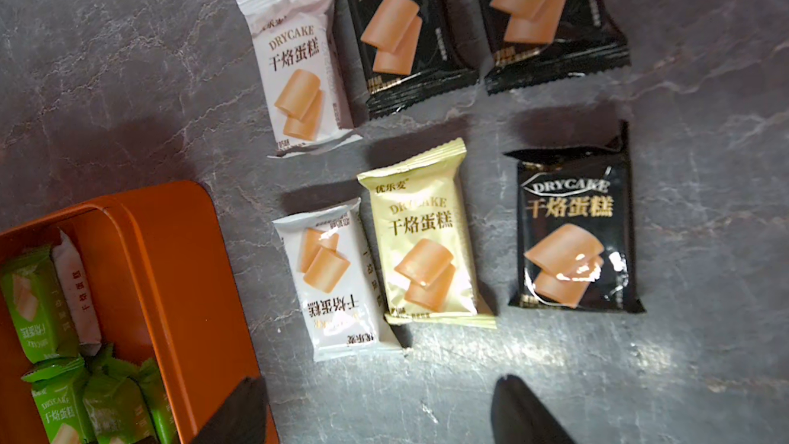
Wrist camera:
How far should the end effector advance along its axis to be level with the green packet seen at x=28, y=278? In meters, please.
0.153 m or so.
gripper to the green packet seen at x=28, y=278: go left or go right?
Left.
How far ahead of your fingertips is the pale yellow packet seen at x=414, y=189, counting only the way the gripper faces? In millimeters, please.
Roughly 104 mm ahead of the tips.
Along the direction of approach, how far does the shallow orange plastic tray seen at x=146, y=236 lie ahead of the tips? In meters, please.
Still 0.115 m.
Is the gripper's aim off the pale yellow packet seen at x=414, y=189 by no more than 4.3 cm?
Yes.
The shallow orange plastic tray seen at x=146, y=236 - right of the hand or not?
No.
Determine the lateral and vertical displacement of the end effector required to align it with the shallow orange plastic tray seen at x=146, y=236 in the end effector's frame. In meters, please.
Move the gripper 0.124 m left and 0.034 m down.
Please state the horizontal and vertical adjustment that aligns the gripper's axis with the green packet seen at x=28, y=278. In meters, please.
The in-plane displacement from the gripper axis to the green packet seen at x=28, y=278 amounts to 0.242 m left and 0.094 m down.
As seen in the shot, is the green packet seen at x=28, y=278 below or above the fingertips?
The green packet seen at x=28, y=278 appears above the fingertips in the shot.
